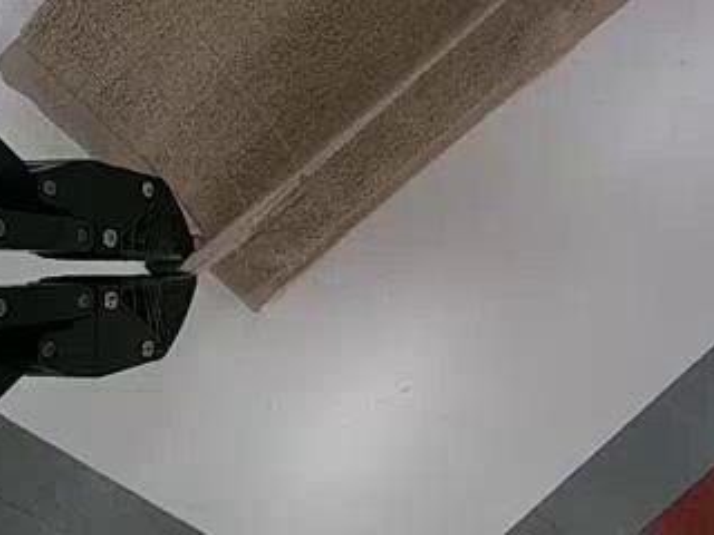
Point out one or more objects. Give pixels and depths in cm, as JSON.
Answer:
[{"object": "towel", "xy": [246, 123], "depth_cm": 23.6}]

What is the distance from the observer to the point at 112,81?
0.216 m

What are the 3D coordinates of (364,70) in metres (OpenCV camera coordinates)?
(0.004, -0.098, 0.239)

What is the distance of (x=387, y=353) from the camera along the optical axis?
1.003ft

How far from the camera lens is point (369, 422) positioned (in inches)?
12.47

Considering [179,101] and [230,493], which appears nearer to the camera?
[179,101]

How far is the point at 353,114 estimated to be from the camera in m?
0.245

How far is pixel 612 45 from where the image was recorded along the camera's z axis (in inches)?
10.98

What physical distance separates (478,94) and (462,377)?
179 mm

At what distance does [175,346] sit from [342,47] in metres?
0.184

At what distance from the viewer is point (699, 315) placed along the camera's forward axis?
346 mm

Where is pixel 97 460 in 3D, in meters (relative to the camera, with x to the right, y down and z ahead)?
(-0.151, 0.113, 0.281)

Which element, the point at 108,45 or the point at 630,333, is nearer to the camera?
the point at 108,45

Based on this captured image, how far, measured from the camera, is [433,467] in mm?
338

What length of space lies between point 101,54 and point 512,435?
0.337 metres

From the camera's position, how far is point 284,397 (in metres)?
0.298

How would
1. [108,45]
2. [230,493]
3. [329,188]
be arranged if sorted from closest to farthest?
[108,45]
[329,188]
[230,493]

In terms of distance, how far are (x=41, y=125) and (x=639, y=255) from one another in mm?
357
